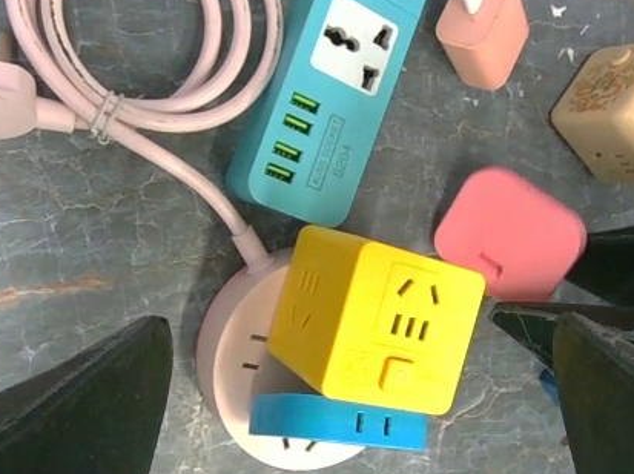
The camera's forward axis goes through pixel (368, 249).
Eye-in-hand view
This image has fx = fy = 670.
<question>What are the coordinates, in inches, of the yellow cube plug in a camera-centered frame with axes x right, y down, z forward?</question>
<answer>0.1, 0.9, 9.5</answer>
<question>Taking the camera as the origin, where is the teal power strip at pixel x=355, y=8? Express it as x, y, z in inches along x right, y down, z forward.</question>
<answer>-0.2, -4.0, 11.1</answer>
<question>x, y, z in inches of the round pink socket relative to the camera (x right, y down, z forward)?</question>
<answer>2.7, -0.3, 12.8</answer>
